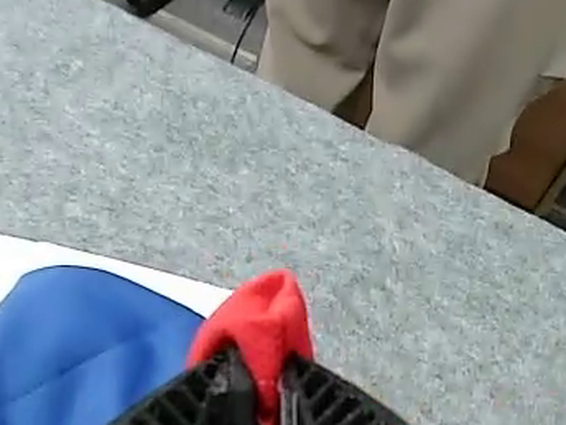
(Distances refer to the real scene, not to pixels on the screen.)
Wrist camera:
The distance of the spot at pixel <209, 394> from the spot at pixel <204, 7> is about one hundred forty-four centimetres.
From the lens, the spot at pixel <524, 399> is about thirty-two centimetres away.
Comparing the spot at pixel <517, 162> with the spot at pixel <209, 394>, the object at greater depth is the spot at pixel <517, 162>.
